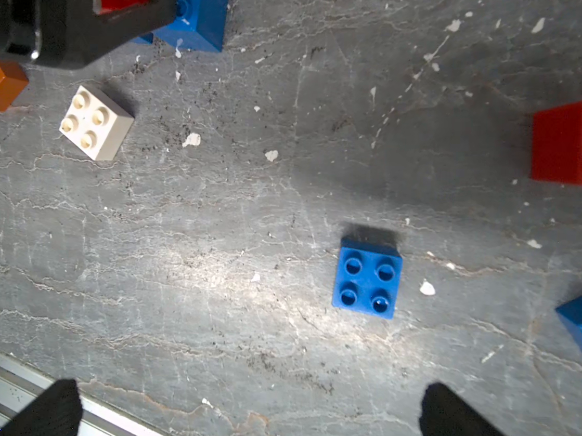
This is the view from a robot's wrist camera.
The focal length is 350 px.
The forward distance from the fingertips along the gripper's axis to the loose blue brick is 8 centimeters.
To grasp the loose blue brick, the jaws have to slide right.
